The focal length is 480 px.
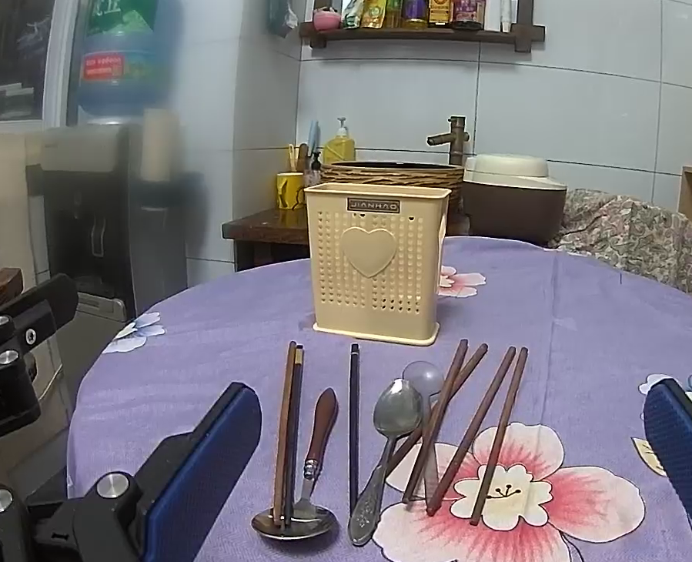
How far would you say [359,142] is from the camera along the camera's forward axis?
4.835 ft

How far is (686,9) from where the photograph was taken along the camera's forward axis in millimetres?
1027

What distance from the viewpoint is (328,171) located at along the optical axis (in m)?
1.141

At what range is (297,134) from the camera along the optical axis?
152.6 centimetres

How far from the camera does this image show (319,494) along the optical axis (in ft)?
0.894

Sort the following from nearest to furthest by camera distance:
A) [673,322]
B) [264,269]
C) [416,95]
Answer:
[673,322] → [264,269] → [416,95]

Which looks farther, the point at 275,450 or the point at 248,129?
the point at 248,129

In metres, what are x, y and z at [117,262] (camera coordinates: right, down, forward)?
(-0.565, -0.034, 1.063)

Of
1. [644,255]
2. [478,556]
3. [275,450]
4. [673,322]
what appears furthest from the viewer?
[644,255]

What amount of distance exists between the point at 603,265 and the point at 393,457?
1.907 ft

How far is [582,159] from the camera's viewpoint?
4.205 feet

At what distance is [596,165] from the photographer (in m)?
1.272

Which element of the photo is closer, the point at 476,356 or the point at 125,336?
the point at 476,356

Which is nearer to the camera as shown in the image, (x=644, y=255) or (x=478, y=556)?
(x=478, y=556)

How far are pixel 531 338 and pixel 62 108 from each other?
1330 millimetres

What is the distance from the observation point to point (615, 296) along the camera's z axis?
0.583m

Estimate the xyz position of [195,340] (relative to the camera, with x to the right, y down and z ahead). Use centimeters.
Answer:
(-16.3, 6.4, 48.6)

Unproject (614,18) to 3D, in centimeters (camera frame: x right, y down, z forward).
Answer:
(79.4, -82.0, 112.3)

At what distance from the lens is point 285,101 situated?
55.95 inches

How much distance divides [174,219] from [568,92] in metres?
1.204

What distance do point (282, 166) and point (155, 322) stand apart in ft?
3.368

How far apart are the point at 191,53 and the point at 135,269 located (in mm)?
585

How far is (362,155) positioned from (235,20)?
60.2cm
